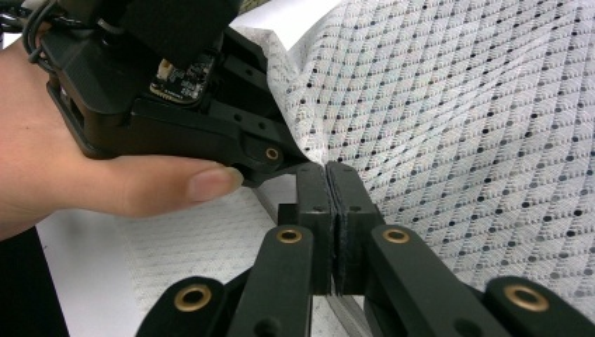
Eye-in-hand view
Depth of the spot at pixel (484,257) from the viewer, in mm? Approximately 140 millimeters.
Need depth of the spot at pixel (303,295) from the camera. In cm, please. It's roughly 6.6 centimeters from the lens.
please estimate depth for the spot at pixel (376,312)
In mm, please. That's 83 millimeters.
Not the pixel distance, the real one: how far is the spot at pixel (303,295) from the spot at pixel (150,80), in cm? About 6.4 centimeters apart.
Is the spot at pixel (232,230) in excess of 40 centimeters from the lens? No.
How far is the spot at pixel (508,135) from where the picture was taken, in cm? Roughly 14.2 centimeters from the viewpoint.
